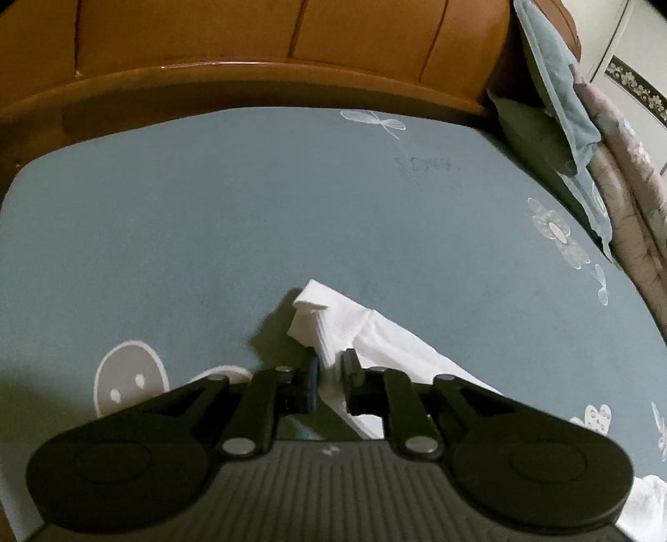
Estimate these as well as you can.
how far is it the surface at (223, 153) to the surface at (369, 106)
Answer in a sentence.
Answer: Measured point to point, the surface at (223, 153) and the surface at (369, 106) are 284 mm apart.
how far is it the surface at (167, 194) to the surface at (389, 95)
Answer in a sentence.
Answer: Measured point to point, the surface at (167, 194) and the surface at (389, 95) are 396 mm apart.
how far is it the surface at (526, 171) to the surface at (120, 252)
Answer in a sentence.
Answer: Measured point to point, the surface at (526, 171) and the surface at (120, 252) are 708 mm apart.
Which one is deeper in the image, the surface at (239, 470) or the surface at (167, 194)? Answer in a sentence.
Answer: Of the surface at (167, 194) and the surface at (239, 470), the one farther from the camera is the surface at (167, 194).
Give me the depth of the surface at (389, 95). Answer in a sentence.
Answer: The camera sees the surface at (389, 95) at a depth of 436 mm.
